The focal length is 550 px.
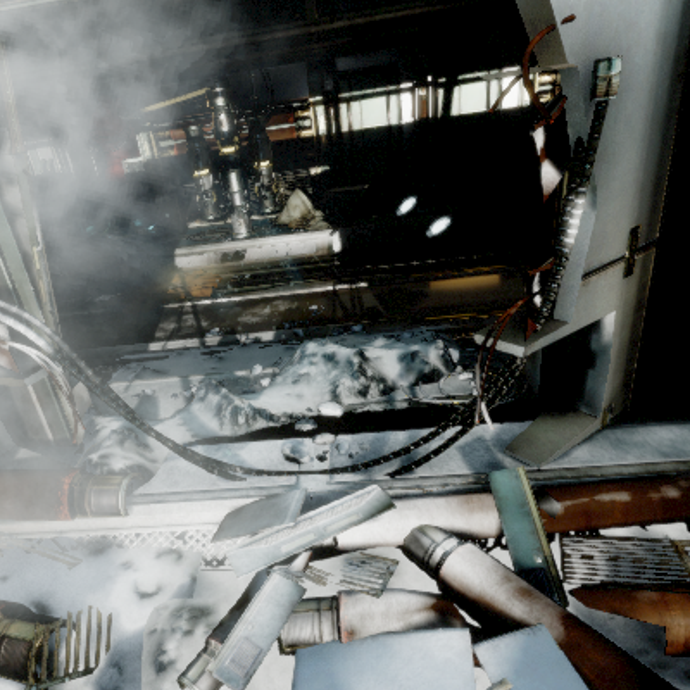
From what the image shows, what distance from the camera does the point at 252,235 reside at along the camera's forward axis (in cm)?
1016

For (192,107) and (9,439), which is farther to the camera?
(192,107)

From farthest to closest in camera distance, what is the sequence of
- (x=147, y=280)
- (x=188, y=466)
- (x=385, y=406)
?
(x=147, y=280), (x=385, y=406), (x=188, y=466)

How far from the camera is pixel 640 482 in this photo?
3040 millimetres

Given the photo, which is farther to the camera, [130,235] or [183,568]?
[130,235]

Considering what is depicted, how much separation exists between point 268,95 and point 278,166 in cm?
128

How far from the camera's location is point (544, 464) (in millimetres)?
3233

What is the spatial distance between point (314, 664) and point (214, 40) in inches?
374

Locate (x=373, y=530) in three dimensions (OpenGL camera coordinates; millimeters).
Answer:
(148, -1022, -2967)

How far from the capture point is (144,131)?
10861 millimetres

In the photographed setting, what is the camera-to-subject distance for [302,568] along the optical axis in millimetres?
2733

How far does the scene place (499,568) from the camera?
2.64 m

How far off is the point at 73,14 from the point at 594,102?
8554 millimetres

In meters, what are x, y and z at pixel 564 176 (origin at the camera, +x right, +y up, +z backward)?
(1.29, 0.98, -3.52)

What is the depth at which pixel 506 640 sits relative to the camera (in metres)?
2.29

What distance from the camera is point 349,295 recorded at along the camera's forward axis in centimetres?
789

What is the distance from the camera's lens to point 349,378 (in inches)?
167

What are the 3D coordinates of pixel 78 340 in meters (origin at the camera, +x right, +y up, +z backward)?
(-3.70, 0.05, -7.37)

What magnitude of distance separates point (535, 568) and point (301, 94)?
9.93m

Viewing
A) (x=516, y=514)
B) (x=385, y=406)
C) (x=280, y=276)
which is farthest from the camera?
(x=280, y=276)

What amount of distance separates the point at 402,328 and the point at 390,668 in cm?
455

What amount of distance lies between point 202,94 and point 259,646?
33.2 feet

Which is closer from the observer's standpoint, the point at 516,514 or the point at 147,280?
the point at 516,514
